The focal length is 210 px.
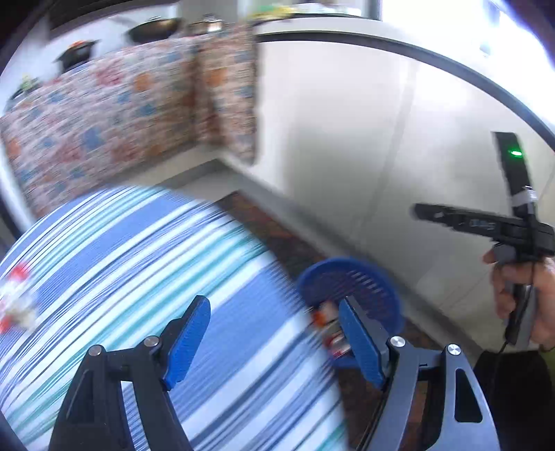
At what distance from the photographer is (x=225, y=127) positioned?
85.3 cm

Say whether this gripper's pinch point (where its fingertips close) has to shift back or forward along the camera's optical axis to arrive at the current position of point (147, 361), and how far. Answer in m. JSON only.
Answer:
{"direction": "back", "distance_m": 0.073}

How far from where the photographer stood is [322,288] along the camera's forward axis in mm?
506

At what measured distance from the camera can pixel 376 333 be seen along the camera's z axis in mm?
76

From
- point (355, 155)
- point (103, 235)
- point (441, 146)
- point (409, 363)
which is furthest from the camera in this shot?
point (355, 155)

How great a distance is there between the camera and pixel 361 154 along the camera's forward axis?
51.1 cm

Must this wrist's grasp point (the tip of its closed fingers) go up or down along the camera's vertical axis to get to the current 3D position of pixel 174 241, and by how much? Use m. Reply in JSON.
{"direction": "up", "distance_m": 0.030}

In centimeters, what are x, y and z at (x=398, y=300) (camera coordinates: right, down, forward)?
(24.0, 12.2, 34.5)

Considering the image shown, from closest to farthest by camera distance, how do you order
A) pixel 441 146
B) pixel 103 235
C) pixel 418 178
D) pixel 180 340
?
pixel 180 340
pixel 103 235
pixel 441 146
pixel 418 178

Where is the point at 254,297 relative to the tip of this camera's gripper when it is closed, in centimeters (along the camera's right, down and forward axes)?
(-1.5, 1.4, 3.6)

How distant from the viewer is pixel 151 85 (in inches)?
23.48

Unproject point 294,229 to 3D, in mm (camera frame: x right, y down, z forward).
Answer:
(77, -31, 777)

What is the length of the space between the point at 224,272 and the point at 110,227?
163mm

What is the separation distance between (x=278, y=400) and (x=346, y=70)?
641mm

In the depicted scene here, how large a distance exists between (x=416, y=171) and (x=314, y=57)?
0.42 meters

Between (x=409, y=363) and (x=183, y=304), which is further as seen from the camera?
(x=183, y=304)

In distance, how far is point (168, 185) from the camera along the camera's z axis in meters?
0.95

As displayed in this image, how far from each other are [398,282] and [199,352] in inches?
26.73

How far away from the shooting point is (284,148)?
73.0 centimetres

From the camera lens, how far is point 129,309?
150 millimetres

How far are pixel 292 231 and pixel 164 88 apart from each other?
0.82m

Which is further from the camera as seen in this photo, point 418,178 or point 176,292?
point 418,178

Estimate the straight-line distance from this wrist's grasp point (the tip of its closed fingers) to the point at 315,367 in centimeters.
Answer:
7.2

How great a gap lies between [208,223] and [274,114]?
24.86 inches

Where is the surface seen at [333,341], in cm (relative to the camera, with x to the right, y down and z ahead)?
(14.6, 25.5, 45.9)

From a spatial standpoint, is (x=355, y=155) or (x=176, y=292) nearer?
(x=176, y=292)

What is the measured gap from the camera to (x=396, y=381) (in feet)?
0.16
